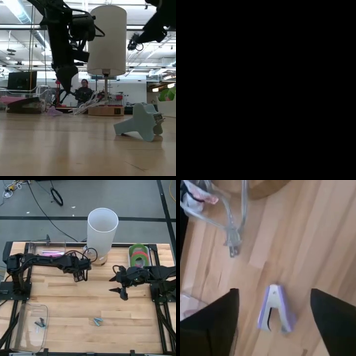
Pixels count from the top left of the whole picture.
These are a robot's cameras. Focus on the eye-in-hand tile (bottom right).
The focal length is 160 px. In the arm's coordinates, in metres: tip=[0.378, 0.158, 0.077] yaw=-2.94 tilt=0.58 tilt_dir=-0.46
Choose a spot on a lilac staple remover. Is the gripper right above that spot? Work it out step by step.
Lilac staple remover: pixel (274, 298)
Going straight down, the gripper lands at: (304, 285)
Error right in the picture ≈ -0.034 m
Error up in the picture ≈ -0.016 m
Picture right, in the arm's axes = (cos(yaw), sin(yaw)) = (cos(-2.94), sin(-2.94)) = (-0.980, -0.200)
Picture up, in the arm's axes = (-sin(yaw), cos(yaw)) = (0.200, -0.980)
Move = error right × picture right + error up × picture up = -0.034 × (-0.980, -0.200) + (-0.016) × (0.200, -0.980) = (0.030, 0.022) m
Target = tip + move = (0.378, 0.158) + (0.030, 0.022) = (0.408, 0.180) m
Distance to move = √(0.030² + 0.022²) = 0.037 m
Lined up (within 0.02 m)? 0.037 ≥ 0.02, so no
